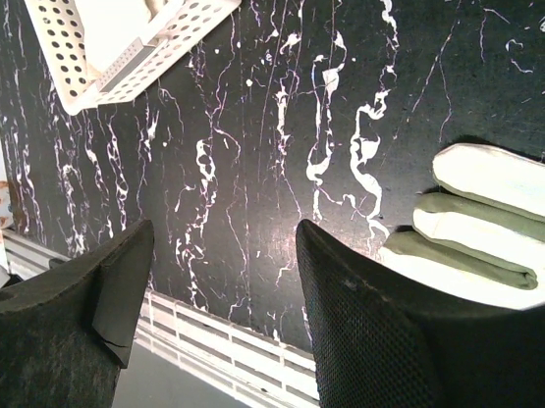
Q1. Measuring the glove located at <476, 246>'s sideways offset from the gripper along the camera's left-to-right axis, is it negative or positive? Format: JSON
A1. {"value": "positive"}

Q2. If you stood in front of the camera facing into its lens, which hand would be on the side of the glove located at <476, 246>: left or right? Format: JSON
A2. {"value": "left"}

